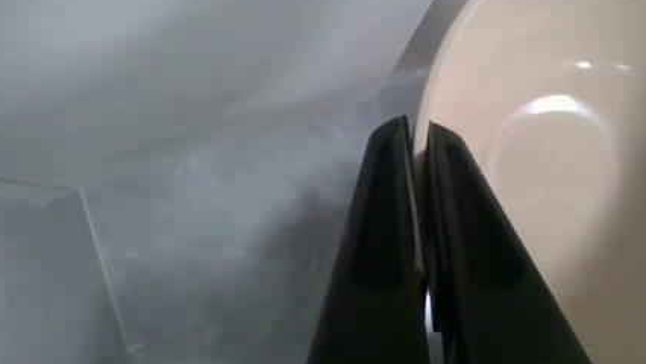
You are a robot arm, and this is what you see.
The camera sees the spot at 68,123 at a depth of 32cm.
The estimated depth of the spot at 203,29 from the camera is 25cm.
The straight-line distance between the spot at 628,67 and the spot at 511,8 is 6cm.
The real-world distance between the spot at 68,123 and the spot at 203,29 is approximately 13cm.
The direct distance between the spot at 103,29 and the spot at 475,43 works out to 16cm.
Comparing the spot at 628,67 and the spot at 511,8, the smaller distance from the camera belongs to the spot at 511,8.
